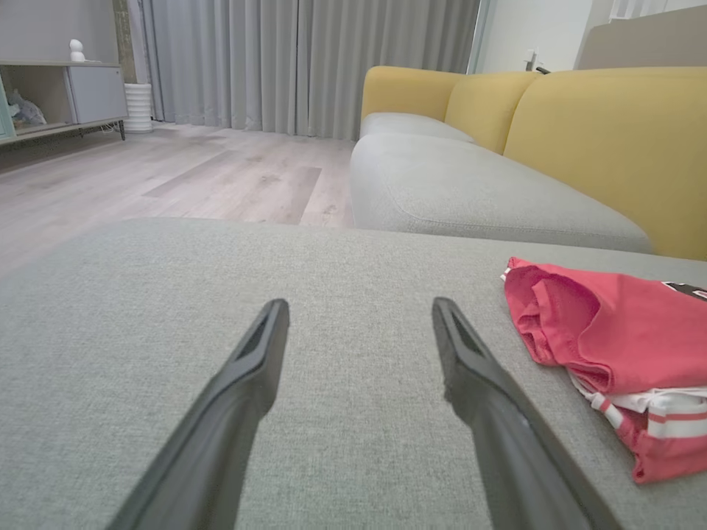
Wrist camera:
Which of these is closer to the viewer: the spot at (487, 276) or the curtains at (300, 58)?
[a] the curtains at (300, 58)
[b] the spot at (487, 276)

b

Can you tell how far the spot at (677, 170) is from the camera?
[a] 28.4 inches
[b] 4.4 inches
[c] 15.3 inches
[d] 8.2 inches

a

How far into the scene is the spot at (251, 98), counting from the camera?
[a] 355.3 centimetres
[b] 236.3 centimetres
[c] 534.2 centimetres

a

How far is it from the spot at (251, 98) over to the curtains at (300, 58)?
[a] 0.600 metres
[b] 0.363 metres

a

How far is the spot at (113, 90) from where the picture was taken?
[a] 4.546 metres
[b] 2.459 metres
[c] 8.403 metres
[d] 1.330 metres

b

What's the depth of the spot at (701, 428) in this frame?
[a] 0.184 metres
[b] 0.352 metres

a

